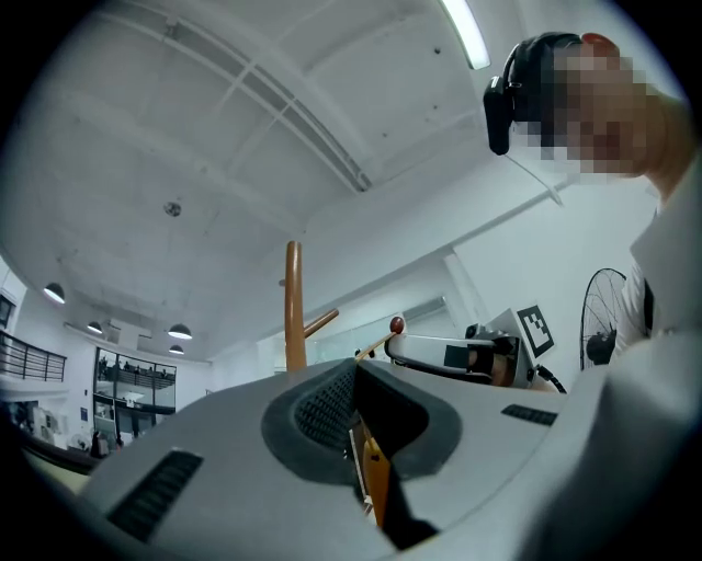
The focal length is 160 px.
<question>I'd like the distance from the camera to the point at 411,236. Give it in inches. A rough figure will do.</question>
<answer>about 58 in</answer>
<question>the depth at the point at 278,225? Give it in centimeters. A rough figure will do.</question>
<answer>about 235 cm</answer>
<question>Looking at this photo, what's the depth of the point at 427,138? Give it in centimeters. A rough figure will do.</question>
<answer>about 156 cm</answer>
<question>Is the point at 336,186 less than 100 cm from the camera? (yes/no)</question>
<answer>no</answer>
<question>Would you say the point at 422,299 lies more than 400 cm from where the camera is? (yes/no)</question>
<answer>no</answer>
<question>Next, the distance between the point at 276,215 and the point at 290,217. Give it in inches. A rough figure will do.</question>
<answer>about 9 in</answer>
